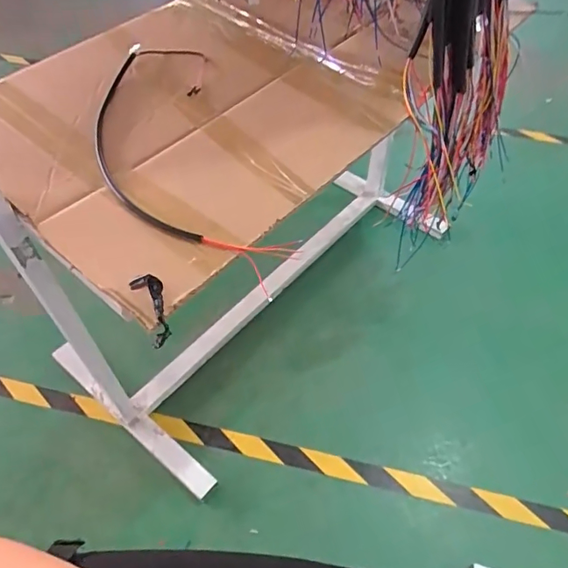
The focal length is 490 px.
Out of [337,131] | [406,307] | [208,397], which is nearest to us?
[337,131]

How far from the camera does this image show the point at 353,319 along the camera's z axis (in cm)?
116.3

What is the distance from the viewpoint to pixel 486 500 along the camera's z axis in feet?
3.042

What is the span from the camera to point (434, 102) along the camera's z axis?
27.58 inches

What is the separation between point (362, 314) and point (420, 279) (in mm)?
163

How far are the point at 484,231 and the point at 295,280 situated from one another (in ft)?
1.536

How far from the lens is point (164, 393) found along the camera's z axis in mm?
1048

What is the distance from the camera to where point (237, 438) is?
101.6cm

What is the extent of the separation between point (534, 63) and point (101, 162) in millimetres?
1522

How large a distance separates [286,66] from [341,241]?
2.057ft

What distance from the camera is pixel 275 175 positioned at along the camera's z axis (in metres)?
0.602

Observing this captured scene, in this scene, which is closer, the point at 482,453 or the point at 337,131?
the point at 337,131

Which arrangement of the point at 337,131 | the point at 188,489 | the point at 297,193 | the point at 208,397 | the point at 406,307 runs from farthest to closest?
the point at 406,307 > the point at 208,397 > the point at 188,489 > the point at 337,131 > the point at 297,193

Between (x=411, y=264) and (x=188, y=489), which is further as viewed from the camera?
(x=411, y=264)

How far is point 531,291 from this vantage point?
111.5cm

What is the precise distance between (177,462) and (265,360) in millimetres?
284

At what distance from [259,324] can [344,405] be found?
27.4cm

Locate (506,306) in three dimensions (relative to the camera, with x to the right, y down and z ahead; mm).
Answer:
(511, 51, 1122)

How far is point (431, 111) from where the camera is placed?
2.326ft

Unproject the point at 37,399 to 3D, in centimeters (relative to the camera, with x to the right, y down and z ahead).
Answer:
(-53.5, 25.0, 106.0)

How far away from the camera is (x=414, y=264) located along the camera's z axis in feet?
3.883

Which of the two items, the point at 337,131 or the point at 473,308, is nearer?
the point at 337,131

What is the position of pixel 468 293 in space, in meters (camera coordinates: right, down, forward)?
(0.431, 0.022, 1.142)
